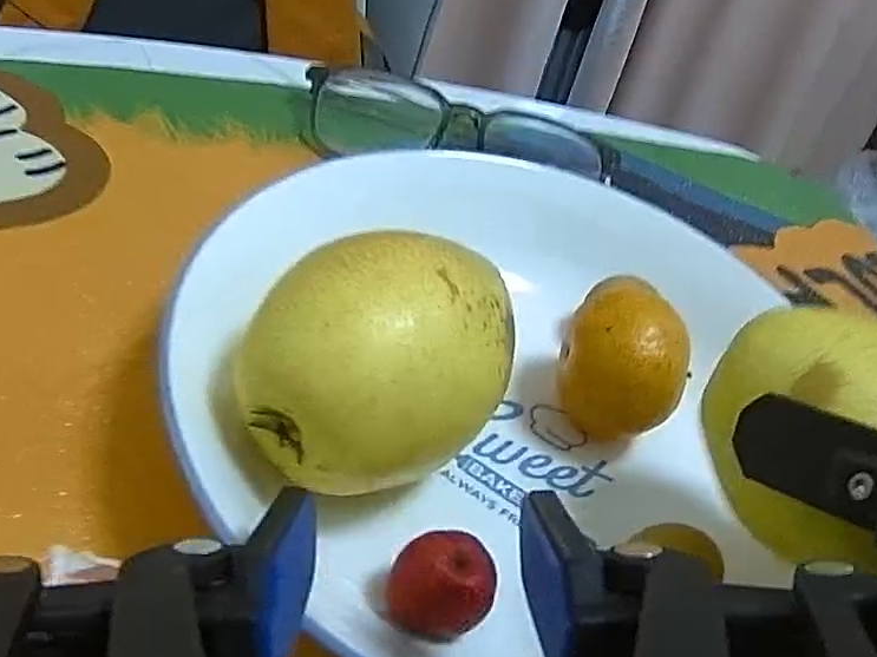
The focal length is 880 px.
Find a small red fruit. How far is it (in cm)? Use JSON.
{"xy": [438, 595], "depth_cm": 17.7}
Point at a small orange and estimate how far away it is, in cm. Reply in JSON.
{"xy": [628, 343], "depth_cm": 23.8}
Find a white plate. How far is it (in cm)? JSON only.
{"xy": [556, 232], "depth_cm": 29.5}
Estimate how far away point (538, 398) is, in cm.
26.5
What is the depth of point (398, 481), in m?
0.195
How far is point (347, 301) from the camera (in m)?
0.191
